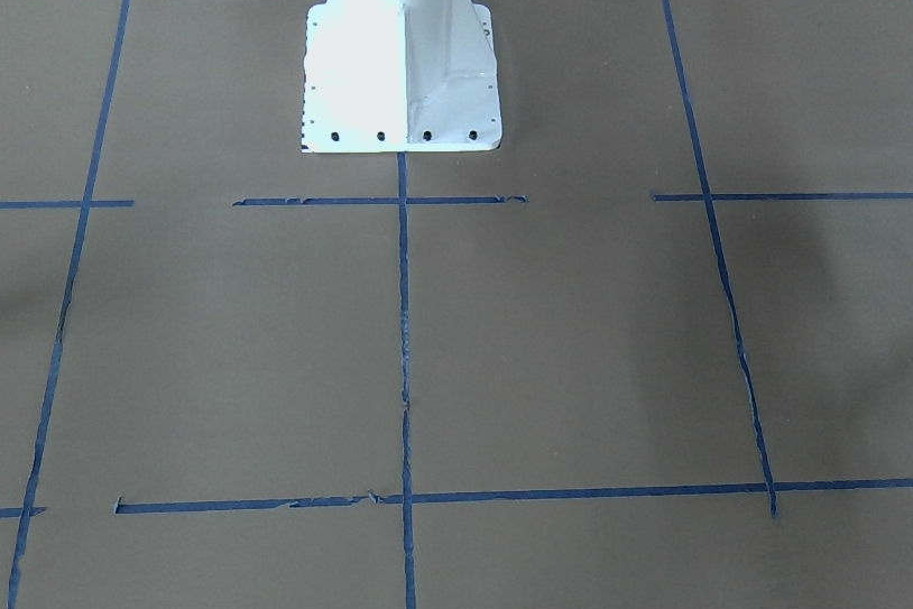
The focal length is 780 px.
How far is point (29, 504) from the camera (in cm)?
81.2
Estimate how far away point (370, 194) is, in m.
0.99
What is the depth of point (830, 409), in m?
0.90
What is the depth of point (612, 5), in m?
1.16
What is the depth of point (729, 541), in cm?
83.2
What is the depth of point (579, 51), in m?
1.12
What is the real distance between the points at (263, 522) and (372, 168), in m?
0.48
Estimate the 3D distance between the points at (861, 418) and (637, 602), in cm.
34.8
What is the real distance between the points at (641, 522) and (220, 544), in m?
0.45
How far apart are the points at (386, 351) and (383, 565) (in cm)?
25.1
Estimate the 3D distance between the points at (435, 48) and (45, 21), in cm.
56.6
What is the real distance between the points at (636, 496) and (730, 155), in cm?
51.7
